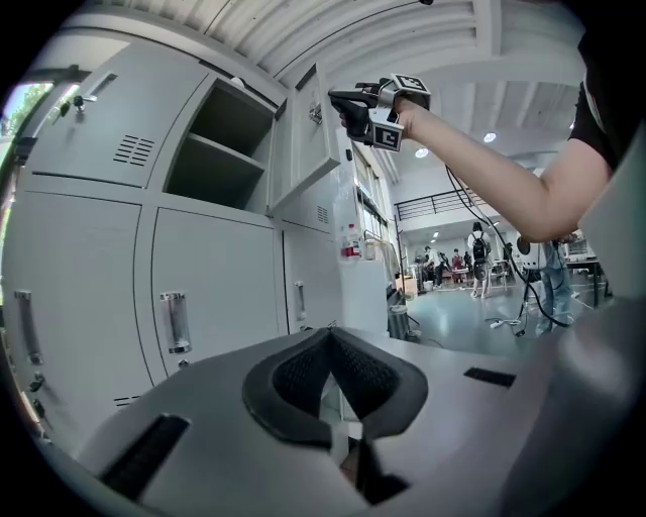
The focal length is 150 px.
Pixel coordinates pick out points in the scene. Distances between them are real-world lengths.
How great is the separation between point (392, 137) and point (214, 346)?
0.507 m

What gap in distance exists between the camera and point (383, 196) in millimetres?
5410

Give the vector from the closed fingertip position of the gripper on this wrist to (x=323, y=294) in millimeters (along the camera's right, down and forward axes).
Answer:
(-12, 79, 423)

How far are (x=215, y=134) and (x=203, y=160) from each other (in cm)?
23.1

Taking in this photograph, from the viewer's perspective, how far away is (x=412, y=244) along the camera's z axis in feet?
17.608

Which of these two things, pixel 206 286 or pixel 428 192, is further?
pixel 428 192

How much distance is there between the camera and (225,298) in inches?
10.77

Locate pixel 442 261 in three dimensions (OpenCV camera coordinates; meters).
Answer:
(3.886, 0.132, 4.307)

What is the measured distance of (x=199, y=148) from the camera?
0.287 m

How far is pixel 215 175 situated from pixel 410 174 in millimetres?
7165

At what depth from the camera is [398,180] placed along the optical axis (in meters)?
5.650

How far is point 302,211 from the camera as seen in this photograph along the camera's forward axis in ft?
1.644

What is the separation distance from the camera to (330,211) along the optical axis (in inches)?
25.82

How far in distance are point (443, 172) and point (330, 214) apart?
22.801 ft

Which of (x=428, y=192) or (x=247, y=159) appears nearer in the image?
(x=247, y=159)

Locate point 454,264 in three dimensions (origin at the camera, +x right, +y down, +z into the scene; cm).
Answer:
(425.1, 23.0, 411.0)

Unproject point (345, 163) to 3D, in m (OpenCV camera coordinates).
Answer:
(0.312, -1.396, 2.046)

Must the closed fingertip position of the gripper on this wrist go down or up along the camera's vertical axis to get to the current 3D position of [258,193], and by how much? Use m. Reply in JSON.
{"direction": "up", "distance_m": 0.252}

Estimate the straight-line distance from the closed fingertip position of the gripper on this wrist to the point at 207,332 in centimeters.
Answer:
27.6

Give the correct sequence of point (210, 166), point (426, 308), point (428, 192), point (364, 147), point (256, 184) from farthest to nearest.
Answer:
point (428, 192) > point (364, 147) > point (426, 308) > point (256, 184) > point (210, 166)

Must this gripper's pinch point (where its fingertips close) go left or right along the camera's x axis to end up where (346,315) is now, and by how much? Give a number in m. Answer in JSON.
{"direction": "right", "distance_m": 0.088}

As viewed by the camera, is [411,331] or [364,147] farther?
[364,147]

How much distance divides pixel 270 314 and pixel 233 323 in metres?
0.095

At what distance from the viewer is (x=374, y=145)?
0.840 ft

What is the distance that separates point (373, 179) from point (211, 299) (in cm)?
606.5

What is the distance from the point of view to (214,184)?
17.07 inches

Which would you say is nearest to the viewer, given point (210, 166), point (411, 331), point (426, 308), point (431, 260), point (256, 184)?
point (210, 166)
